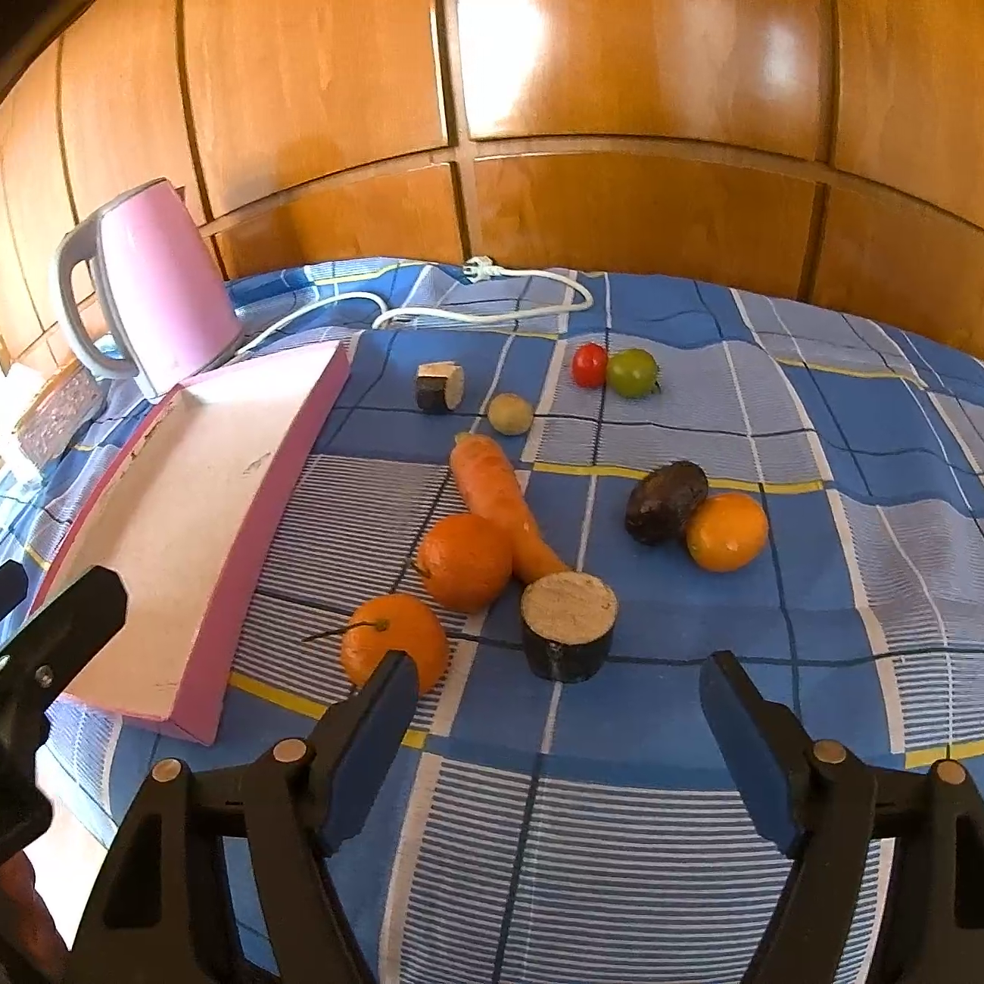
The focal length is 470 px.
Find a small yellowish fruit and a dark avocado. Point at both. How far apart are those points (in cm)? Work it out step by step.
Small yellowish fruit: pixel (509, 413), depth ≈ 26.5 cm
Dark avocado: pixel (667, 504), depth ≈ 19.4 cm
Gap in the image plane ≈ 9.3 cm
Depth gap = 26.5 − 19.4 = 7.1 cm
Distance = √(gap in the image plane² + depth gap²) = √(9.3² + 7.1²) = 11.7 cm
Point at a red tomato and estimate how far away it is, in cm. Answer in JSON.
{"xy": [589, 364], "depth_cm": 29.2}
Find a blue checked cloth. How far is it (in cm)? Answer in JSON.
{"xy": [833, 470], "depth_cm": 24.5}
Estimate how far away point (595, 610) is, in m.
0.163
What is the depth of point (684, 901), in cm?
10.9
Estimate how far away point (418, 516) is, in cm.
23.2
